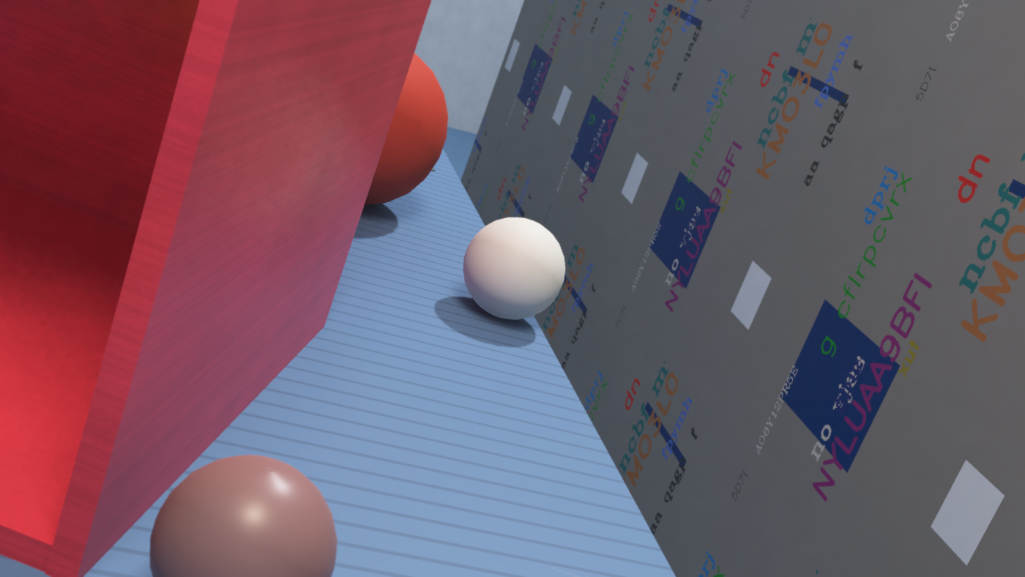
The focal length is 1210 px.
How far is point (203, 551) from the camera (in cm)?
22.1
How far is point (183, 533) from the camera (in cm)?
22.4
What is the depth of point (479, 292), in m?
0.460
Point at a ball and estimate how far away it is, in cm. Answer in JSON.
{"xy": [514, 268], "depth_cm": 45.2}
